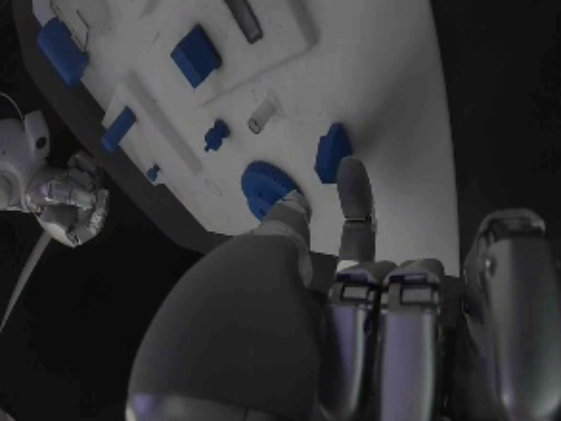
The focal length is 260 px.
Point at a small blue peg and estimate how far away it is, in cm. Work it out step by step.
Pixel: (332, 150)
Edges: (318, 177), (346, 128)
Size in the image = √((346 − 318)² + (177 − 128)²) = 56 px
True size ≈ 2.8 cm
Distance = focal length × true size ÷ size in the image = 260 × 2.8 ÷ 56 = 13.0 cm
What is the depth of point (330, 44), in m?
0.103
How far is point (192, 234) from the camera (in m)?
0.485
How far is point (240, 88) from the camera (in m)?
0.147
